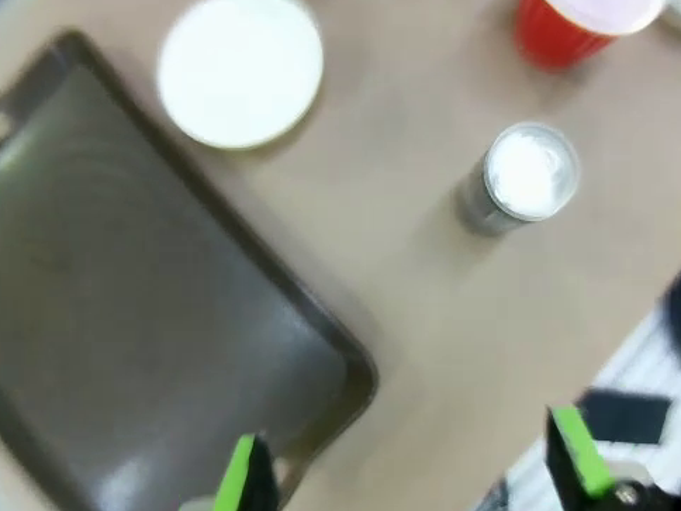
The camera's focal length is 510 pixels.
Give me the depth of pixel [121, 13].
A. 59 cm B. 93 cm C. 145 cm D. 38 cm
Answer: D
Give me the depth of pixel [625, 299].
A. 19 cm B. 132 cm C. 36 cm D. 69 cm
Answer: C
Give me the depth of pixel [237, 296].
A. 37 cm B. 20 cm
Answer: A
Give me the depth of pixel [531, 386].
A. 78 cm B. 36 cm
Answer: B
Give me the depth of pixel [245, 128].
A. 32 cm B. 66 cm
Answer: A
Give me the depth of pixel [511, 111].
A. 37 cm B. 26 cm
Answer: A
what depth is pixel [351, 256] at
A. 37 cm B. 60 cm
Answer: A
Pixel [245, 128] is how far from pixel [511, 111]?
A. 20 cm B. 7 cm C. 14 cm D. 10 cm
Answer: A
